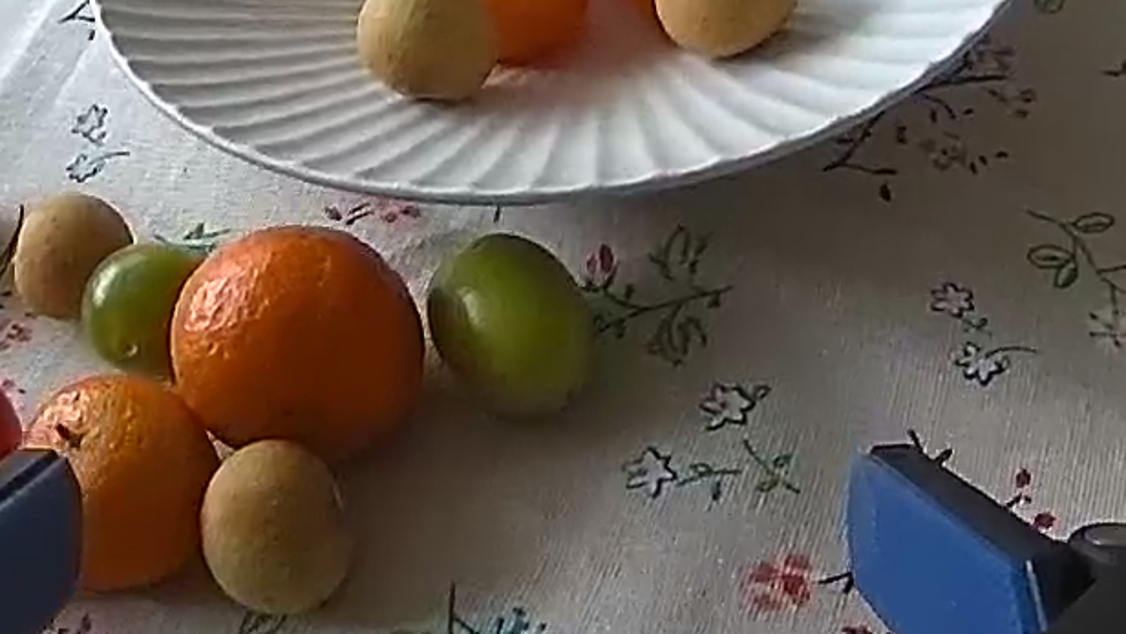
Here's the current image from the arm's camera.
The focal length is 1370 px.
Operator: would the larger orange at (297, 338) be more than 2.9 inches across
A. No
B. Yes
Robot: A
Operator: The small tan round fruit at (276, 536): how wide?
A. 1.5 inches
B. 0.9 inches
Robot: B
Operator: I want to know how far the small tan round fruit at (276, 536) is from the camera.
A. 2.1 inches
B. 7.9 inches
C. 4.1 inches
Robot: B
